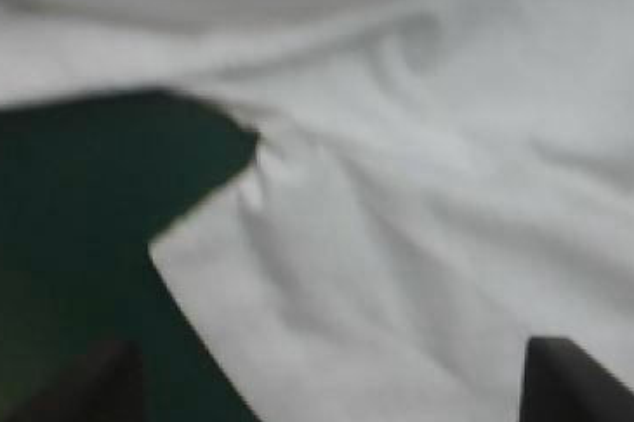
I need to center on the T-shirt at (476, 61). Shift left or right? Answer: Confirmed: right.
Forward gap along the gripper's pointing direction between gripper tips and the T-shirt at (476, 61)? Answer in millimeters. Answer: Around 178 mm to go.
